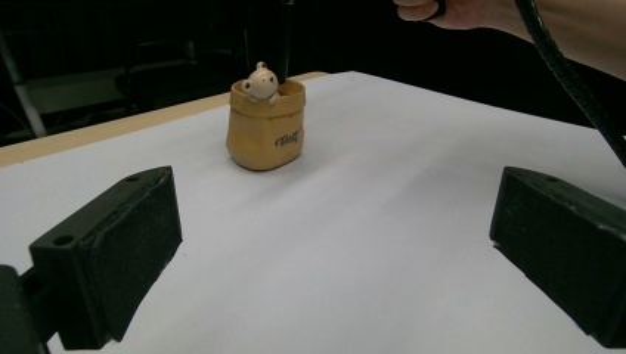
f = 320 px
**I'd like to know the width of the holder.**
About 7.4 cm

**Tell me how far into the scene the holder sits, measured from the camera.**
About 31.0 cm

